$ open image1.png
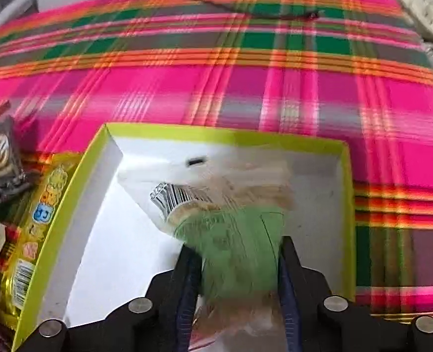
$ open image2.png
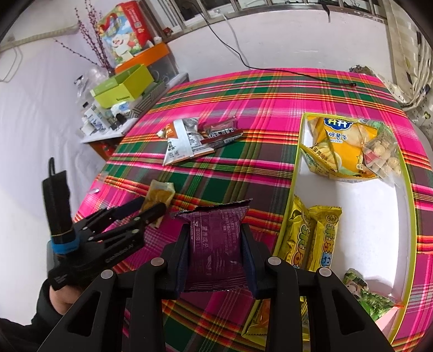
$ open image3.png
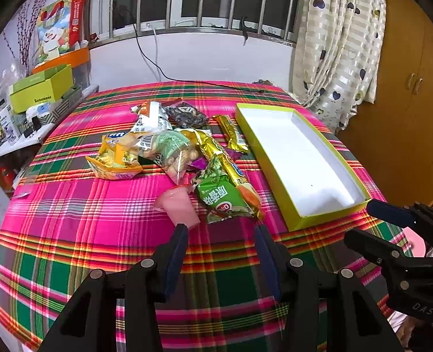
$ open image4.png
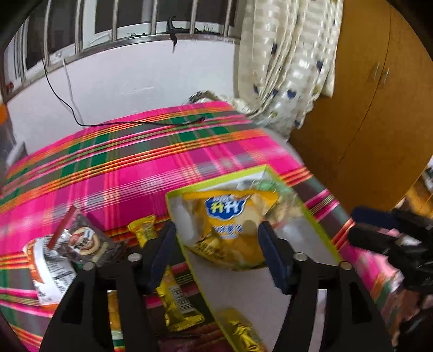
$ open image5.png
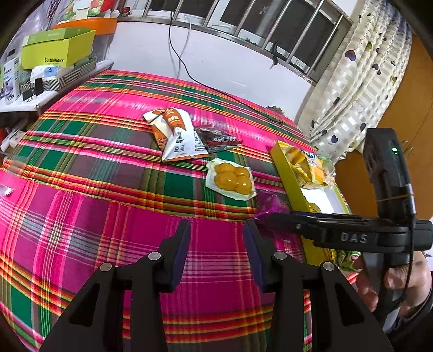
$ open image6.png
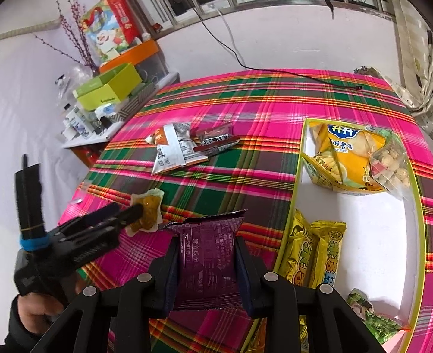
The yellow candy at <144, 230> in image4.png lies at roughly 16.8 cm from the camera.
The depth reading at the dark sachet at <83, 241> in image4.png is 13.3 cm.
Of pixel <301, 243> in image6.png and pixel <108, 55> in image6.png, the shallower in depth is pixel <301, 243> in image6.png.
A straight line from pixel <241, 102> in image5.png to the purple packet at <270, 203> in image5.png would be 42.7 cm long.
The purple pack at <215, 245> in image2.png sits 10.3 cm from the camera.
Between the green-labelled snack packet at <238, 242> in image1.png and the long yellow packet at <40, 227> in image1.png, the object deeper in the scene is the long yellow packet.
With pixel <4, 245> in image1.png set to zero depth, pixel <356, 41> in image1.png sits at 8.0 cm.
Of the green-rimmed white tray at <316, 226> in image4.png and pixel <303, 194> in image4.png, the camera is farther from pixel <303, 194> in image4.png.
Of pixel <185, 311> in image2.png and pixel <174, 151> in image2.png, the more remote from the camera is pixel <174, 151> in image2.png.
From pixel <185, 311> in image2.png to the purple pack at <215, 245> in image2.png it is 11.9 cm.
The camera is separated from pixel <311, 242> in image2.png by 13.0 cm.
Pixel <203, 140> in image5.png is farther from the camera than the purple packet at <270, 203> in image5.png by 4.8 cm.
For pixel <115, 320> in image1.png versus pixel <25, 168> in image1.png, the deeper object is pixel <25, 168> in image1.png.
